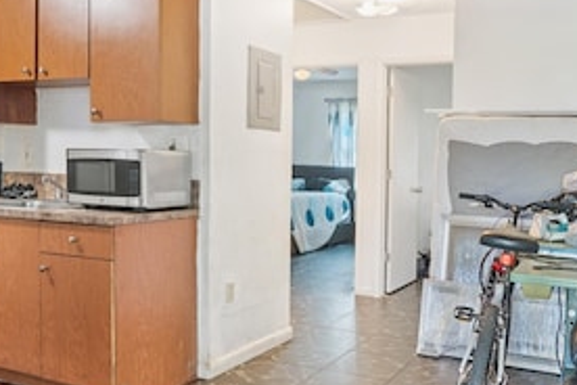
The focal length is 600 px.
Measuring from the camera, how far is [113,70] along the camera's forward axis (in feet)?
10.6

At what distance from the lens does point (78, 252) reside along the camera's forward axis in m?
3.00

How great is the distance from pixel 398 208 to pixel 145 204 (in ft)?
9.51

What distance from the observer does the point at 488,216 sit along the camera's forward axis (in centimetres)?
370

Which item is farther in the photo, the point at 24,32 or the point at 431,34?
the point at 431,34

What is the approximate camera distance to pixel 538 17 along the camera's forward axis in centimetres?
392

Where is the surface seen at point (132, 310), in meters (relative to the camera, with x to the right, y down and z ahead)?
(-0.71, 0.56, 2.99)

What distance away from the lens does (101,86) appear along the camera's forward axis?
3302 mm

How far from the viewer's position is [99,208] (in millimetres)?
3253

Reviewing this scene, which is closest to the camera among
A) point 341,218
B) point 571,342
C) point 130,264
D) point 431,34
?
point 571,342

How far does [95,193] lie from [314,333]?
176 centimetres

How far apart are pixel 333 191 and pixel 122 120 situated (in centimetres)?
527

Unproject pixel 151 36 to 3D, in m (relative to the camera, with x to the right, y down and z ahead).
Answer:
(-0.65, -0.77, 3.07)

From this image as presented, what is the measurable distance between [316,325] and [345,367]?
0.88 meters

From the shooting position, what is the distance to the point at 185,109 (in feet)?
10.6

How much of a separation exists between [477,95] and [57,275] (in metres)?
2.88

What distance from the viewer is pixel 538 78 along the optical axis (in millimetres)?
3922

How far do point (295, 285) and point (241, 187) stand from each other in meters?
2.37

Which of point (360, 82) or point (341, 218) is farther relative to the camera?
point (341, 218)

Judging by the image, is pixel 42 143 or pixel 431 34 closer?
pixel 42 143

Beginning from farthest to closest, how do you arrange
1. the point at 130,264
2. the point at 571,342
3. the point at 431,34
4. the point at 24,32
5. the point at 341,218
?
1. the point at 341,218
2. the point at 431,34
3. the point at 24,32
4. the point at 130,264
5. the point at 571,342

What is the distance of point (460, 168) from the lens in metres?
3.87

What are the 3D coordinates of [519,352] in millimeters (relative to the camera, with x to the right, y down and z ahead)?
(1389, 954, 3433)
